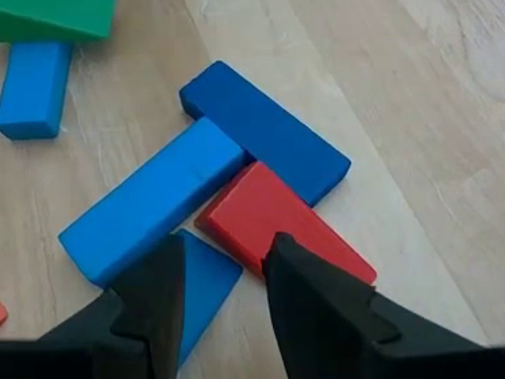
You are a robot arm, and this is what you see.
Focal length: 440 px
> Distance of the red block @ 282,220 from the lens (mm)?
151
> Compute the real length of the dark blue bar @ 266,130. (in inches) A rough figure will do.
3
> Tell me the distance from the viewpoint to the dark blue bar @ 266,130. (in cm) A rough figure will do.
17
